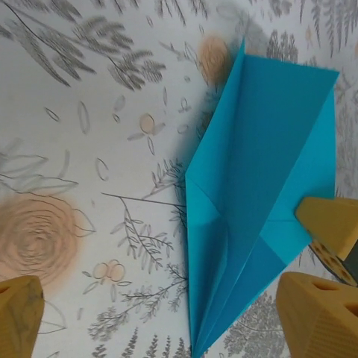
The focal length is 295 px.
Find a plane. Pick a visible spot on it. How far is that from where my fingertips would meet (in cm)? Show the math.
Where the fingertips would meet: pixel (159, 288), depth: about 9.3 cm
Plane: pixel (261, 171), depth: about 16.8 cm
Forward = object depth - fingertip depth = 16.8 - 9.3 = 7.5 cm
Right of the fingertips: about 6.0 cm
Down from the fingertips: about -3.9 cm
Distance = sqrt(forward^2 + right^2 + down^2) = sqrt(7.5^2 + 6.0^2 + (-3.9)^2) = 10.4 cm
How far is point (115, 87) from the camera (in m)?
0.135
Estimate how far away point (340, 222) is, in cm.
17.8
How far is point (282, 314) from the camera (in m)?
0.091
